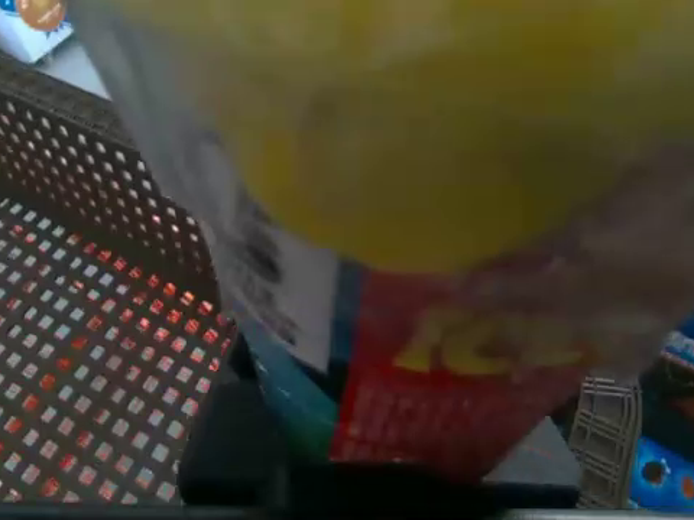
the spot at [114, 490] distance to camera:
7.6 inches
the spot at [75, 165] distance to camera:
8.6 inches
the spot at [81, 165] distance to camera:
8.6 inches
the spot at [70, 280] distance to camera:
9.2 inches
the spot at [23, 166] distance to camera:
9.4 inches
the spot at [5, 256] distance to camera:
9.4 inches
